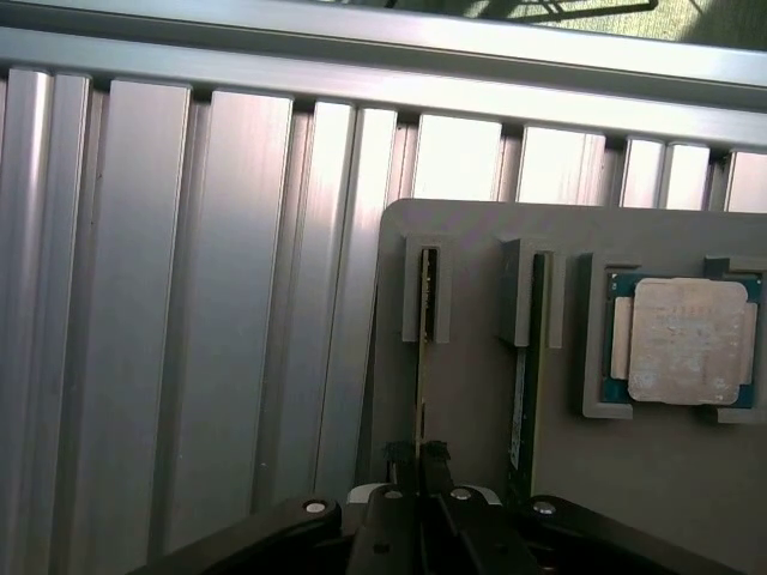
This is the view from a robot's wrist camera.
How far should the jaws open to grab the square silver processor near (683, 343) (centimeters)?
~4.3 cm
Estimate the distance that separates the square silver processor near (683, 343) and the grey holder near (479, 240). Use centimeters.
~7.8 cm
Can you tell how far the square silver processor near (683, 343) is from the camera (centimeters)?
~16.0 cm
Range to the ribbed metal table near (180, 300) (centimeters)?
~18.3 cm
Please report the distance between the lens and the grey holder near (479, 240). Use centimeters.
~17.3 cm
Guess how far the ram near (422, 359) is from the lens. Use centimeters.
~15.8 cm
